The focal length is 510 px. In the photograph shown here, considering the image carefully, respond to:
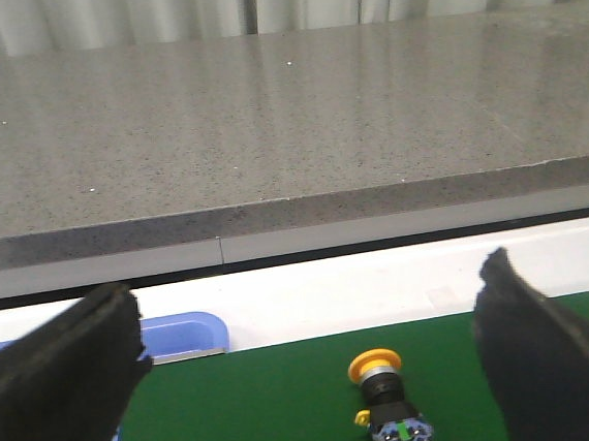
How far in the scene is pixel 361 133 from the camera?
668mm

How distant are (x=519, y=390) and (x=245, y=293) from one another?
1.617 ft

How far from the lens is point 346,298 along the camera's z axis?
0.558 m

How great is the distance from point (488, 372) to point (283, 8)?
43.54 inches

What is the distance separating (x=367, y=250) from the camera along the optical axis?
62.2 centimetres

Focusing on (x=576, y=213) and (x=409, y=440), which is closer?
(x=409, y=440)

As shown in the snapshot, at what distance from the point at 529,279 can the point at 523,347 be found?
520mm

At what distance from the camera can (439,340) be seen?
0.410 metres

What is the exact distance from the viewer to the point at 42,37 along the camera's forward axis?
106.2 cm

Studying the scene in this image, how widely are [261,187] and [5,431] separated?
0.508 m

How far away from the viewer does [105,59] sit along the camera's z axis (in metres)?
1.005

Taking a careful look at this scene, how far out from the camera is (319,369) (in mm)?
396

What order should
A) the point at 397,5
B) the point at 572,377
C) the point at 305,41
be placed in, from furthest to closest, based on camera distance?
the point at 397,5
the point at 305,41
the point at 572,377

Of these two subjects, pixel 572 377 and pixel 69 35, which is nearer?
pixel 572 377

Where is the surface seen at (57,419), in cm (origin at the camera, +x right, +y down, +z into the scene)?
(-3.6, 3.0, 7.9)

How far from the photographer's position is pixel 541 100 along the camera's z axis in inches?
27.36

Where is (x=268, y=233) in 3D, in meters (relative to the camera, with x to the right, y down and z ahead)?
(-0.030, 0.015, 0.577)

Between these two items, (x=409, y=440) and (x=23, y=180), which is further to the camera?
(x=23, y=180)

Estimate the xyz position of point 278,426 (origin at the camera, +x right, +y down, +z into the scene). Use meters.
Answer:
(-0.011, 0.142, 0.360)

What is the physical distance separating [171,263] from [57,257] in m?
0.116

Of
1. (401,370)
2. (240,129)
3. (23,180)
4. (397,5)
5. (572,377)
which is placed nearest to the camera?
(572,377)

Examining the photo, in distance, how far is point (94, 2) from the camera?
1.016m

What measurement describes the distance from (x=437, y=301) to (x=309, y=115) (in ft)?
1.083
